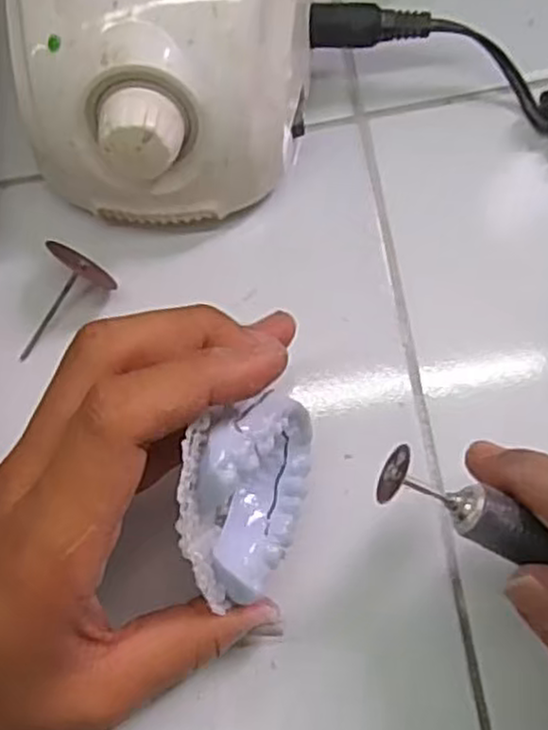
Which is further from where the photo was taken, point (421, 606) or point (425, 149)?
point (425, 149)

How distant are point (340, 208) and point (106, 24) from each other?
0.370ft

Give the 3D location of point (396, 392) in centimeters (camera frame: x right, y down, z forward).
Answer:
(4.7, 1.1, 28.6)

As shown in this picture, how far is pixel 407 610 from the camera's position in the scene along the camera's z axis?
273mm

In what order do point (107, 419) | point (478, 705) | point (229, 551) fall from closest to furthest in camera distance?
point (107, 419)
point (229, 551)
point (478, 705)

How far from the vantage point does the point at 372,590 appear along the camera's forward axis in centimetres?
27.5

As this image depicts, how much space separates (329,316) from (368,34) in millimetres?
107

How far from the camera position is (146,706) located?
10.51 inches

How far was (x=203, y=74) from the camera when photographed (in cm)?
24.7

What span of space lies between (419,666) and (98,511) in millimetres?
144

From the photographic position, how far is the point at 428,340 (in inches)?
11.48

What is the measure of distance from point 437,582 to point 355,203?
15.1 centimetres

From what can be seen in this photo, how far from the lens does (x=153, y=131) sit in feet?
0.789

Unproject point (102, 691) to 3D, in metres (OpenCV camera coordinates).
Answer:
(-0.052, 0.099, 0.219)

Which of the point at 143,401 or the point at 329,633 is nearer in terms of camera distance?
the point at 143,401

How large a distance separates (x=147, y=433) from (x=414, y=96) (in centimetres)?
20.1

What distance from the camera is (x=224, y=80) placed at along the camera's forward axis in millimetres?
251

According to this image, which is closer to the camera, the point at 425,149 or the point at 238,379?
the point at 238,379

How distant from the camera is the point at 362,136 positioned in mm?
310

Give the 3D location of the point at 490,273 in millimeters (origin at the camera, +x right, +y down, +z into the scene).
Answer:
(84, -36, 295)

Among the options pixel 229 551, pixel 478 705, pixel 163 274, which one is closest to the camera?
pixel 229 551

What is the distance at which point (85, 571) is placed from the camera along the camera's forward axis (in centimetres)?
19.9

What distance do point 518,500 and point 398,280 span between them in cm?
11.2
